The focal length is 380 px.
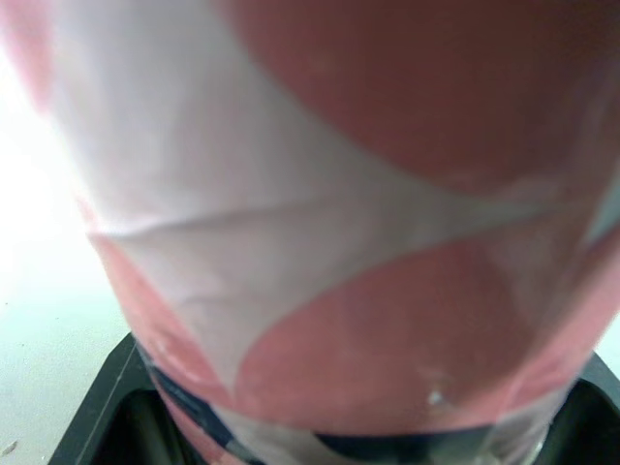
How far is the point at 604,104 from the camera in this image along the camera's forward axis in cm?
6.5

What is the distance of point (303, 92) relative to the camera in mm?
60

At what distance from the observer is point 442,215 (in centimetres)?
6.7

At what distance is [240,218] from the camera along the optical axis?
0.056 meters

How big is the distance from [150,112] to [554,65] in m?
0.080

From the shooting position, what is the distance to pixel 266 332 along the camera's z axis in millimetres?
51

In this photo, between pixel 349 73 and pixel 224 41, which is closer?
pixel 349 73

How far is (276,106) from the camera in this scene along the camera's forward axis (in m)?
0.065

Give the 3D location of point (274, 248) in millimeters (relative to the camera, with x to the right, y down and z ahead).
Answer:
(-5, 2, 54)

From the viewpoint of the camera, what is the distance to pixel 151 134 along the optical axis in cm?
7.9

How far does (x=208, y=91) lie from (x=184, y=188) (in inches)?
1.23

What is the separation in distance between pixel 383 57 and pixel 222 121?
3.0cm

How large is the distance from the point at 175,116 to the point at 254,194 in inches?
1.20

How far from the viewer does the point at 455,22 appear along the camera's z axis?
0.051 m

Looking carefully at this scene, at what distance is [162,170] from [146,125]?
1.8 centimetres

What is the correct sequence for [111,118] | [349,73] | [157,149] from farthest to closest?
[111,118]
[157,149]
[349,73]

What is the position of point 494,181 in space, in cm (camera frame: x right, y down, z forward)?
(3.2, -0.9, 6.5)

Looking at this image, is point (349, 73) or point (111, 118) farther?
point (111, 118)

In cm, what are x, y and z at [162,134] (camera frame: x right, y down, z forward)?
(-2.9, -1.9, 7.3)

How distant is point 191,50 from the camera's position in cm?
9.4

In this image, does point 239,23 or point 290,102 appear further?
point 239,23

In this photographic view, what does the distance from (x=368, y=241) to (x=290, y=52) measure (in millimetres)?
36

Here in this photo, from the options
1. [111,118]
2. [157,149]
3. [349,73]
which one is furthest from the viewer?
[111,118]
